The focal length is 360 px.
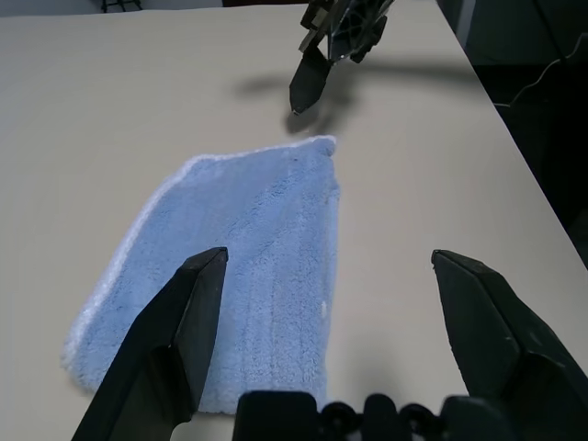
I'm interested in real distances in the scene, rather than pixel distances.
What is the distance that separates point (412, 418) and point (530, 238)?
193 mm

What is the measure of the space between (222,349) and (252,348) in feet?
0.045

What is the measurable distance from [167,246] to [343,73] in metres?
0.271

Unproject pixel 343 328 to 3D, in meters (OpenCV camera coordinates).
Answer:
(0.024, 0.052, 0.178)

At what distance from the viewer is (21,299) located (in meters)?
0.197

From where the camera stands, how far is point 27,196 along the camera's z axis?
0.260 meters

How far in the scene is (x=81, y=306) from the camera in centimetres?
19.2

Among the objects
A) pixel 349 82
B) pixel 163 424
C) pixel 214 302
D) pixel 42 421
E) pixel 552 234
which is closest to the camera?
pixel 163 424

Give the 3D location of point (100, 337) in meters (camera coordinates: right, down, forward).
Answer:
(-0.095, 0.056, 0.177)

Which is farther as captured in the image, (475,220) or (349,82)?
(349,82)

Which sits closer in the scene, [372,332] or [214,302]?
[214,302]

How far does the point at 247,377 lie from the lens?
16.1cm

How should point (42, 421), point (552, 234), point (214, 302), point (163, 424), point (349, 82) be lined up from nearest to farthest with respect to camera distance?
point (163, 424)
point (214, 302)
point (42, 421)
point (552, 234)
point (349, 82)

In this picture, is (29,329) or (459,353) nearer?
(459,353)

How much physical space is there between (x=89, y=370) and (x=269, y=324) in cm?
8.5

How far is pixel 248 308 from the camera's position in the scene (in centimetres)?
18.3

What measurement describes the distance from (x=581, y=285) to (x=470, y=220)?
6.5 centimetres

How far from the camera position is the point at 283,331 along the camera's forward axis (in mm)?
174

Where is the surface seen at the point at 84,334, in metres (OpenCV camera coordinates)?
(-0.105, 0.056, 0.179)

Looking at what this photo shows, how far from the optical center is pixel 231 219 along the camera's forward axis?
0.226 meters

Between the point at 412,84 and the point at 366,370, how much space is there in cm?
29.4

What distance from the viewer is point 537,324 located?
0.251 feet

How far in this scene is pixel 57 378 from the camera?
0.165 meters
